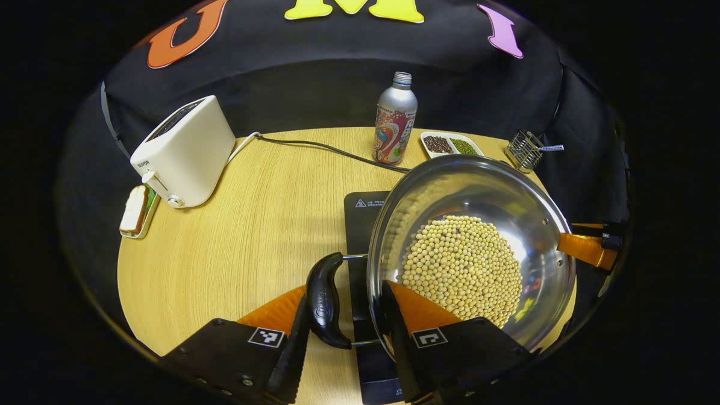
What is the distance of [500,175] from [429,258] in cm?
13.3

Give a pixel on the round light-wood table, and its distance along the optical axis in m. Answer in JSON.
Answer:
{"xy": [253, 225], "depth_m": 0.260}

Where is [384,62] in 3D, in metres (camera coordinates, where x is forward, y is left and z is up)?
(0.336, -0.059, 0.370)

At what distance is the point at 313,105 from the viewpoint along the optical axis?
0.409 m

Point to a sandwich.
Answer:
[135,210]

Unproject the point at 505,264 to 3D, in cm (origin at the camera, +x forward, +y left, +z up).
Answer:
(17.4, -17.7, -8.4)

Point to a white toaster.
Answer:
(182, 149)

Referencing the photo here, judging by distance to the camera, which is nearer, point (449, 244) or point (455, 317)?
point (455, 317)

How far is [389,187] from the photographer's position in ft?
1.033

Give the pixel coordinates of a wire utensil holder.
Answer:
[525, 149]

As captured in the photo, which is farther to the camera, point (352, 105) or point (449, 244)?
point (352, 105)

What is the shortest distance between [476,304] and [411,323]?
0.423ft

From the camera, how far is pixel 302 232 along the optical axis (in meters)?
0.259

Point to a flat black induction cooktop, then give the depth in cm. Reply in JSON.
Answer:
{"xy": [364, 210], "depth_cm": 22.2}

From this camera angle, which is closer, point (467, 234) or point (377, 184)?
point (467, 234)

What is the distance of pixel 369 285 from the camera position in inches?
4.52

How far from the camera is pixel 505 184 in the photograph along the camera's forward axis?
18.0cm

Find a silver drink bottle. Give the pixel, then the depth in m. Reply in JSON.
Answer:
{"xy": [395, 119], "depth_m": 0.260}

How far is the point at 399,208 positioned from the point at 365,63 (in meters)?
0.410

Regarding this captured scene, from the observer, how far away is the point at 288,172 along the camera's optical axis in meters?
0.328

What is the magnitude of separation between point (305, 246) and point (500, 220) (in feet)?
0.870

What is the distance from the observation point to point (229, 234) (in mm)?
246

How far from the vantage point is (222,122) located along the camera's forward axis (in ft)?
0.953
